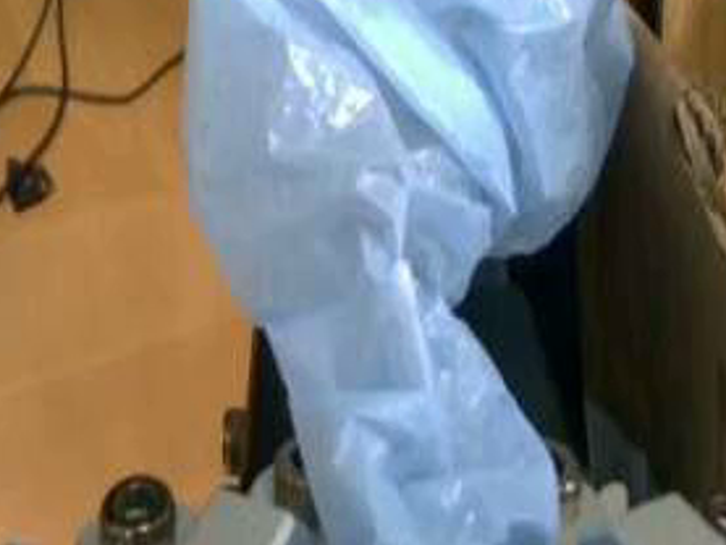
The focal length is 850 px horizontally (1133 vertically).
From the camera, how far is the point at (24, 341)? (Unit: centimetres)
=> Close to 85.1 cm.
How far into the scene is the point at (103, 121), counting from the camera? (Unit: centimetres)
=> The depth is 100.2 cm.
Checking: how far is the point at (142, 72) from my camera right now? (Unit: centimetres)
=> Roughly 105.6 cm from the viewpoint.
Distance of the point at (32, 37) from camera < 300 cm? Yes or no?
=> yes
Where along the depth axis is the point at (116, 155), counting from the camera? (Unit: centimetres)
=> It's 99.0 cm away.
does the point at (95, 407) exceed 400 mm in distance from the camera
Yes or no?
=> yes
